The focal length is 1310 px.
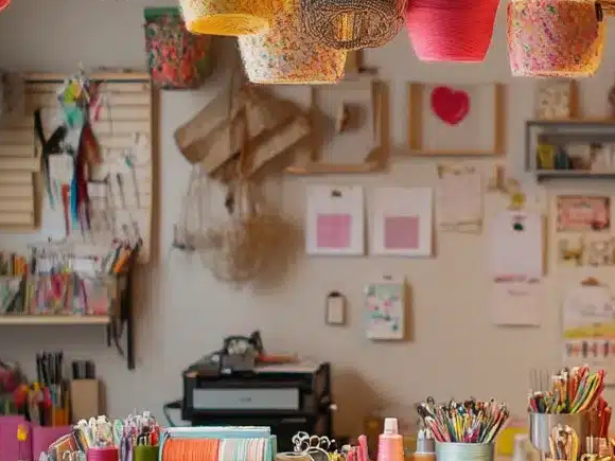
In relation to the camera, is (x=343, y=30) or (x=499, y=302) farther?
(x=499, y=302)

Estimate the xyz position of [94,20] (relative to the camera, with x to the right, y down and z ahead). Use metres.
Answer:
(-0.89, -0.89, 5.69)

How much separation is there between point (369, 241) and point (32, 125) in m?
1.49

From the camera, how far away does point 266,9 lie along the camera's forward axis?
2890 millimetres

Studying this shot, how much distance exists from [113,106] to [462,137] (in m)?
1.46

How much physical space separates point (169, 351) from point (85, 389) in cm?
37

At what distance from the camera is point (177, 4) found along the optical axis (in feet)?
18.4

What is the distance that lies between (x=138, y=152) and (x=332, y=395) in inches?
51.2

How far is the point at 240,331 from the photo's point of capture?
18.3 ft

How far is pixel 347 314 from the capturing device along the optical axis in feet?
18.1

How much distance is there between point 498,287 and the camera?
5.41 meters

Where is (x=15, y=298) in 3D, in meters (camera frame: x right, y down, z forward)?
(-1.17, 0.28, 5.52)

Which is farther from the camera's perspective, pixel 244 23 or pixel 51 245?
pixel 51 245

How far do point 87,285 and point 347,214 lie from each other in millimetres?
1085

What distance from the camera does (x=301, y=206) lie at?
5555mm

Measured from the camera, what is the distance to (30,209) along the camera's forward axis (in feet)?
18.6

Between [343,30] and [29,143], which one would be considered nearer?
[343,30]

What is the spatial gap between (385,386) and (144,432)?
217cm

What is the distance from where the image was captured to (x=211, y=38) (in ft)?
17.8

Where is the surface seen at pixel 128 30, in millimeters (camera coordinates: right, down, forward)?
(-744, -845, 5670)

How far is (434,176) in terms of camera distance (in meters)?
5.46
